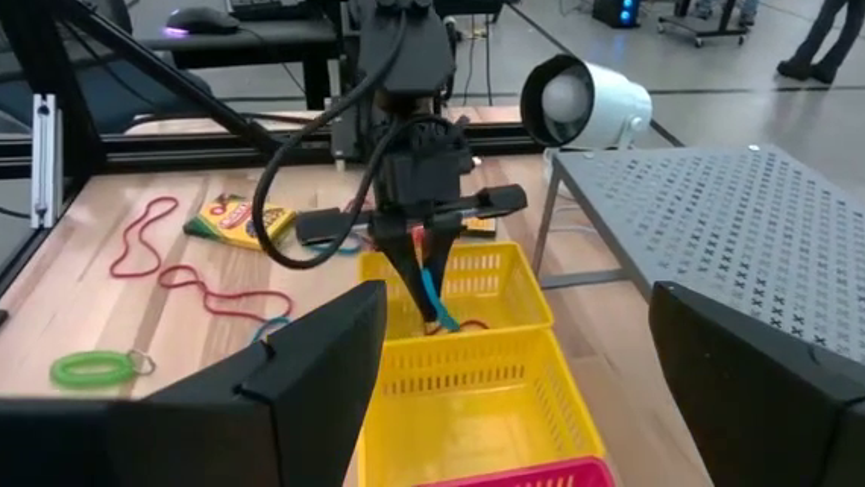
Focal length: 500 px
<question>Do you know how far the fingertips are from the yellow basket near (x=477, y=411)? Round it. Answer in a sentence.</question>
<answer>The Euclidean distance from the gripper fingertips to the yellow basket near (x=477, y=411) is 31 cm.</answer>
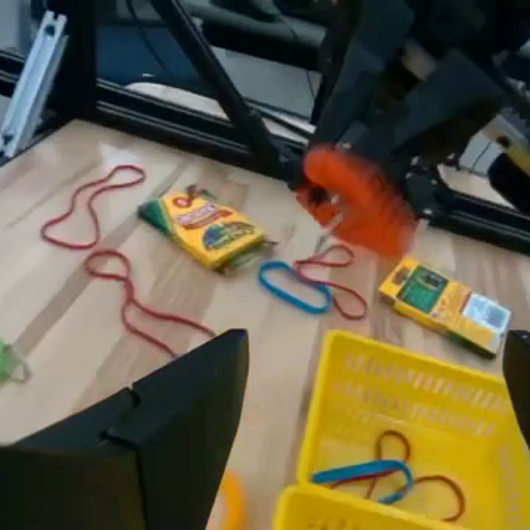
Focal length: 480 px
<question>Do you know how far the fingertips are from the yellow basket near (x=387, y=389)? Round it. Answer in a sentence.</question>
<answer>The Euclidean distance from the gripper fingertips to the yellow basket near (x=387, y=389) is 23 cm.</answer>
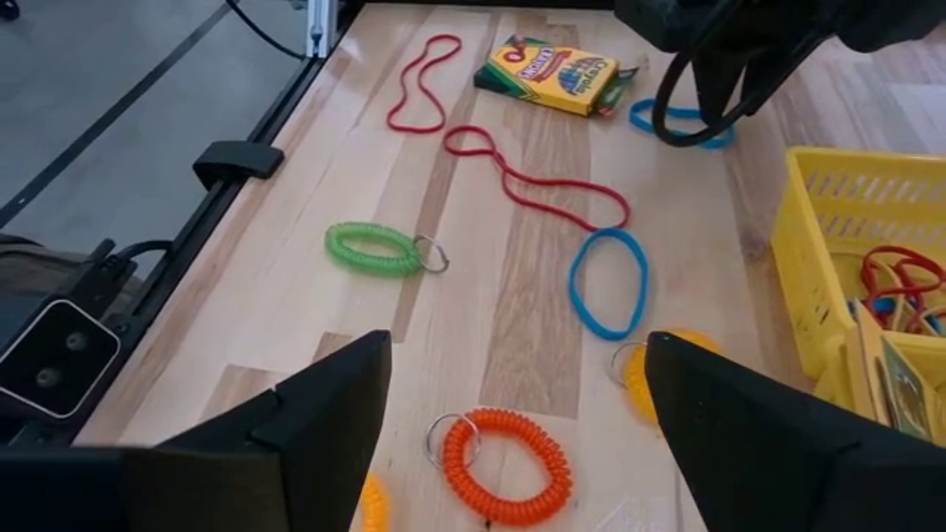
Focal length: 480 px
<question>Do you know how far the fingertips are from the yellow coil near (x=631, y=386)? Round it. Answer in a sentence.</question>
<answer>The Euclidean distance from the gripper fingertips to the yellow coil near (x=631, y=386) is 14 cm.</answer>
